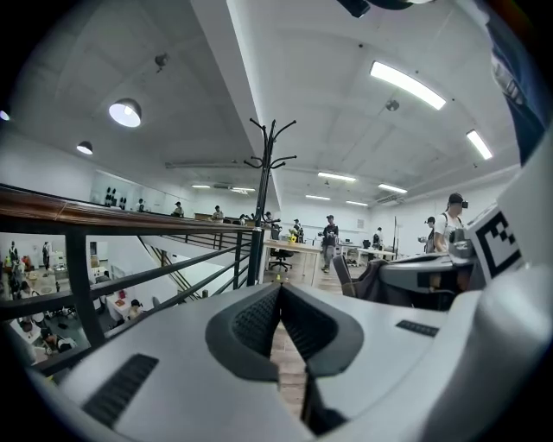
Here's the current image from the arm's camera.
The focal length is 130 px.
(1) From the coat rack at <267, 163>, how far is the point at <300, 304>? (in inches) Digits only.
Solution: 31.0
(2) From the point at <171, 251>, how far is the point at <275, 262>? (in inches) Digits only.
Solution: 155.3
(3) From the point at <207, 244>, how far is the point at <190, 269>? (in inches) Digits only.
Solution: 45.0
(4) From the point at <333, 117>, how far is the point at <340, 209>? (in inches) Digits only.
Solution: 155.0
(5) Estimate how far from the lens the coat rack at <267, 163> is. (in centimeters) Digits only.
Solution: 75.3
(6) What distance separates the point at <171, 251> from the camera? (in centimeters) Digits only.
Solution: 398.8
